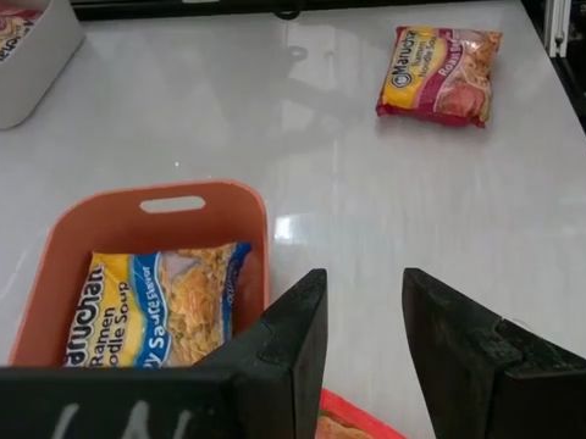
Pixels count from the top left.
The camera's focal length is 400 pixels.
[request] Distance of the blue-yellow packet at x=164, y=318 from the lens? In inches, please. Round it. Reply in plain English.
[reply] Estimated at 10 in.
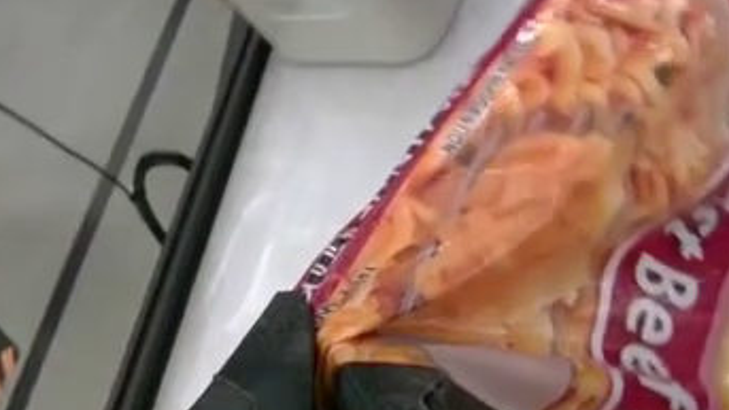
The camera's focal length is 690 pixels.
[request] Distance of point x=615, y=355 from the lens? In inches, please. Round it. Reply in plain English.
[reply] Estimated at 4 in.
